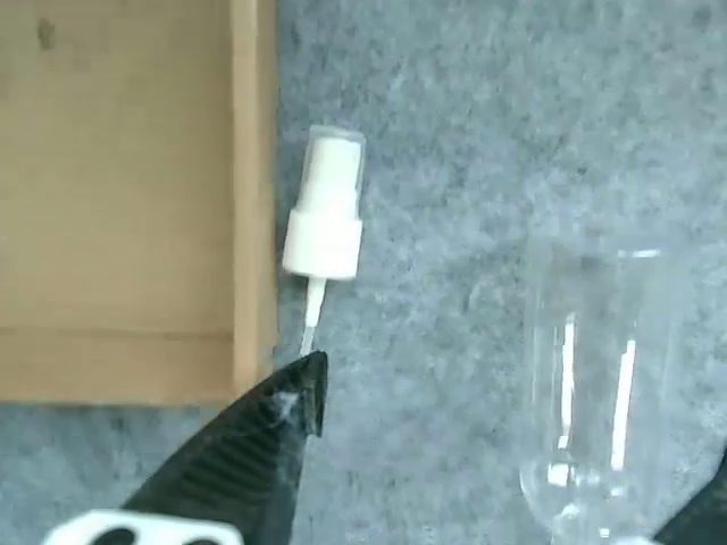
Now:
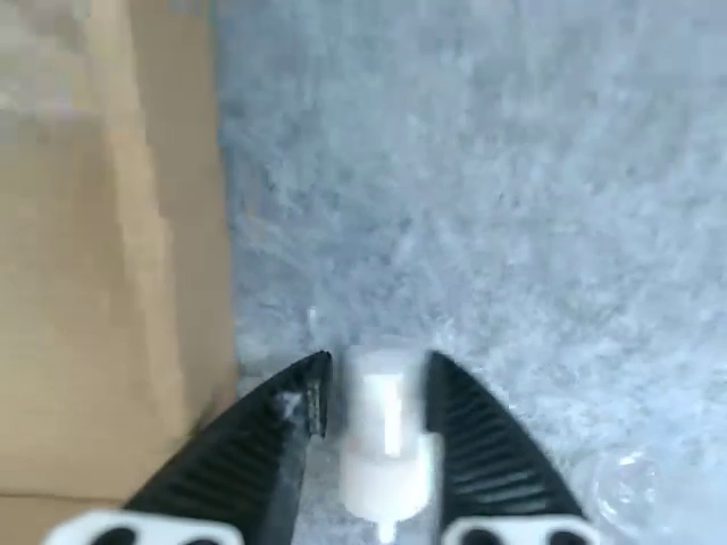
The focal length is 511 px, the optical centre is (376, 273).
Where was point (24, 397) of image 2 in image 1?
[84, 239]
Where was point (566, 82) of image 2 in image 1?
out of view
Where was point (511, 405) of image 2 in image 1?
[480, 236]
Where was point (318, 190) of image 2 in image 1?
[328, 49]
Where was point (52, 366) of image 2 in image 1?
[112, 207]
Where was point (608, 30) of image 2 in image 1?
out of view
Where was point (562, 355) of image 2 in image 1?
[517, 187]
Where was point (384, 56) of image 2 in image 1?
out of view
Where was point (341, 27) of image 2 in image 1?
out of view
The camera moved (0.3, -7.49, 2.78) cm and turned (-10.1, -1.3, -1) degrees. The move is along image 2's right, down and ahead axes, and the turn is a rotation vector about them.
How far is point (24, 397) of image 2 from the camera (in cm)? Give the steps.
Same point in image 1: (84, 239)
Lens distortion: small
Without the rotation = (84, 239) rotated by (10.1, 1.3, 1) degrees = (93, 142)
Shift in y = 142 - 397 = -255 px
Pixels from centre = 142 - 273 = -131 px
Depth = (focal length · move down - pixels from centre · move ahead) / shift = (511 · (-7.49) - (-131) · 2.78) / (-255) = (-3827.39 - (-364.18)) / (-255) = -3463.21 / (-255) = 13.6 cm
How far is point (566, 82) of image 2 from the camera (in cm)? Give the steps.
Same point in image 1: out of view, so can't triangulate
Estimated depth ≈ 10.1 cm
